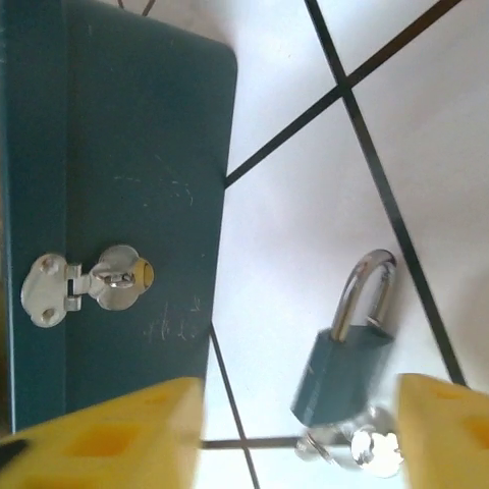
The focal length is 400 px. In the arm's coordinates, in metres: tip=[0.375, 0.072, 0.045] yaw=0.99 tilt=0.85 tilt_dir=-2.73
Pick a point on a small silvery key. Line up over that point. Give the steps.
Small silvery key: pixel (371, 448)
Where the gripper would land: (361, 369)
Offset right in the image ≈ -0.004 m
Offset up in the image ≈ -0.029 m
Image right, in the arm's axes = (cos(yaw), sin(yaw)) = (cos(0.99), sin(0.99)) = (0.549, 0.836)
Image up, in the arm's axes = (-sin(yaw), cos(yaw)) = (-0.836, 0.549)
Move = offset right × image right + offset up × image up = -0.004 × (0.549, 0.836) + (-0.029) × (-0.836, 0.549) = (0.022, -0.019) m
Goal = tip + move = (0.375, 0.072) + (0.022, -0.019) = (0.397, 0.053) m
Length of the move = √(0.022² + (-0.019)²) = 0.029 m
Already lined up (within 0.02 m)? 0.029 ≥ 0.02, so no
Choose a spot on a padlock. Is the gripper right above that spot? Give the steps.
Padlock: pixel (343, 359)
Where the gripper would land: (361, 369)
Offset right in the image ≈ -0.004 m
Offset up in the image ≈ 0.002 m
Image right, in the arm's axes = (cos(yaw), sin(yaw)) = (cos(0.99), sin(0.99)) = (0.549, 0.836)
Image up, in the arm's axes = (-sin(yaw), cos(yaw)) = (-0.836, 0.549)
Move = offset right × image right + offset up × image up = -0.004 × (0.549, 0.836) + 0.002 × (-0.836, 0.549) = (-0.004, -0.002) m
Goal = tip + move = (0.375, 0.072) + (-0.004, -0.002) = (0.371, 0.070) m
Length of the move = √((-0.004)² + (-0.002)²) = 0.004 m
Lined up (within 0.02 m)? 0.004 < 0.02, so yes
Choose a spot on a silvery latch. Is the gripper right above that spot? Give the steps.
Silvery latch: pixel (85, 286)
Where the gripper would land: (361, 369)
Offset right in the image ≈ -0.072 m
Offset up in the image ≈ 0.022 m
Image right, in the arm's axes = (cos(yaw), sin(yaw)) = (cos(0.99), sin(0.99)) = (0.549, 0.836)
Image up, in the arm's axes = (-sin(yaw), cos(yaw)) = (-0.836, 0.549)
Move = offset right × image right + offset up × image up = -0.072 × (0.549, 0.836) + 0.022 × (-0.836, 0.549) = (-0.058, -0.048) m
Goal = tip + move = (0.375, 0.072) + (-0.058, -0.048) = (0.317, 0.024) m
Length of the move = √((-0.058)² + (-0.048)²) = 0.075 m
Lined up (within 0.02 m)? 0.075 ≥ 0.02, so no
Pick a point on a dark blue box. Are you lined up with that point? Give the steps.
Dark blue box: pixel (118, 153)
Where the gripper would land: (361, 369)
Offset right in the image ≈ -0.065 m
Offset up in the image ≈ 0.064 m
Image right, in the arm's axes = (cos(yaw), sin(yaw)) = (cos(0.99), sin(0.99)) = (0.549, 0.836)
Image up, in the arm's axes = (-sin(yaw), cos(yaw)) = (-0.836, 0.549)
Move = offset right × image right + offset up × image up = -0.065 × (0.549, 0.836) + 0.064 × (-0.836, 0.549) = (-0.089, -0.019) m
Goal = tip + move = (0.375, 0.072) + (-0.089, -0.019) = (0.286, 0.053) m
Length of the move = √((-0.089)² + (-0.019)²) = 0.091 m
Lined up (within 0.02 m)? 0.091 ≥ 0.02, so no
